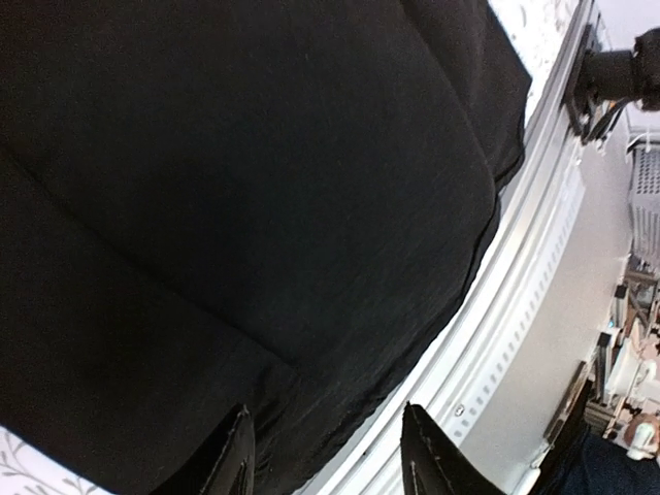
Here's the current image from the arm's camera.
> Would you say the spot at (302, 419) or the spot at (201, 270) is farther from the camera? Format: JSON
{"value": "spot at (302, 419)"}
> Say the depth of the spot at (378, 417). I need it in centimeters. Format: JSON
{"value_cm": 19.2}
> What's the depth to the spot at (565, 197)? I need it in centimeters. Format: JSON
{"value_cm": 29.2}
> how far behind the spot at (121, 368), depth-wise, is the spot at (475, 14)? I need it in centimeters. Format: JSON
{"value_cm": 7.0}
